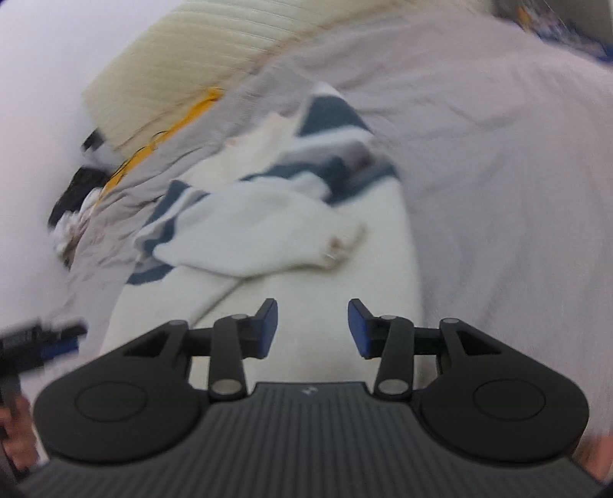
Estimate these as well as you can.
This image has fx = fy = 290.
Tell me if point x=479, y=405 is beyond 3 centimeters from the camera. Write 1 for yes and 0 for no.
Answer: 1
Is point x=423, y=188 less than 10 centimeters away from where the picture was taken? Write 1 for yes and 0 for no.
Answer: 0
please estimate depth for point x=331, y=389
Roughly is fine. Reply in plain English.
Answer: Its depth is about 6 centimeters.
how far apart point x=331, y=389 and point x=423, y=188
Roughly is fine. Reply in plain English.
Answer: Best guess: 30 centimeters.
